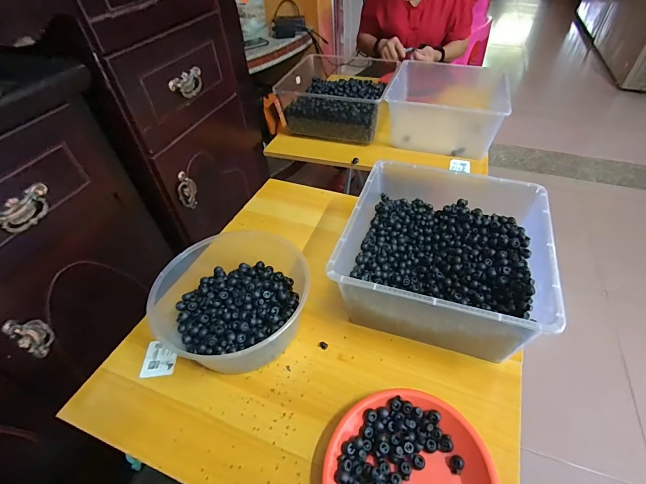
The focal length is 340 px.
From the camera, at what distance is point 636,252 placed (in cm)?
127.9

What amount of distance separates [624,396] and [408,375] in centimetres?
80.3

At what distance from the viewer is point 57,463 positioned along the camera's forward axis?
2.100 ft

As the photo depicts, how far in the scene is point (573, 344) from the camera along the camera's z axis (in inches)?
40.08

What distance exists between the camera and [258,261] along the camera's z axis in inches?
24.49

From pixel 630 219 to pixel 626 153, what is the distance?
0.862 m

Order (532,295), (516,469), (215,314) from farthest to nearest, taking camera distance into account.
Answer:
(215,314), (532,295), (516,469)

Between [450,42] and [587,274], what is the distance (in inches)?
37.06

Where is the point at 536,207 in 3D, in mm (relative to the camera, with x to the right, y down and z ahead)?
(354, -58, 548)

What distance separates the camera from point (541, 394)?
1047 millimetres

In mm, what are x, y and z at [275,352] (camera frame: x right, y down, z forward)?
(-71, 166, 527)

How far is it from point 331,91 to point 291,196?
1.095 feet

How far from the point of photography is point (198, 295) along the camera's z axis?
1.907 feet

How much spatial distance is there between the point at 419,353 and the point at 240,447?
0.280 meters

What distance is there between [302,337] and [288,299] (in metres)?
0.063

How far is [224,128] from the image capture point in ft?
2.682

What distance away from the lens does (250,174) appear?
0.972m

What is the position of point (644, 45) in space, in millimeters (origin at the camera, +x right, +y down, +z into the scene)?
(1691, -1034, 1672)

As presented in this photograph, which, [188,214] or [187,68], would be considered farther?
[188,214]

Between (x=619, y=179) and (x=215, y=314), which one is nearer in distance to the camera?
(x=215, y=314)

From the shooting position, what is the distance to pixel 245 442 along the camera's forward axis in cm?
46.5

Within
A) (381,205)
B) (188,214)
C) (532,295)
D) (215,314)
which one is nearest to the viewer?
(532,295)

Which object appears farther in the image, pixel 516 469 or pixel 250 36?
pixel 250 36
